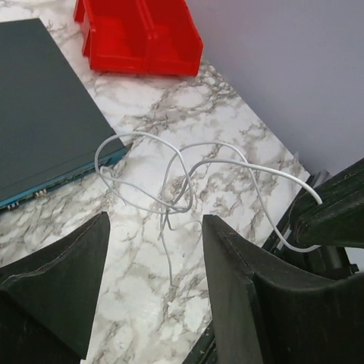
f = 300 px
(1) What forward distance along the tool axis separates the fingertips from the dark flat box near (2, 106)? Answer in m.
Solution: 0.288 metres
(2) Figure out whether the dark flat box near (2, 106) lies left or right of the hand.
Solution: Left
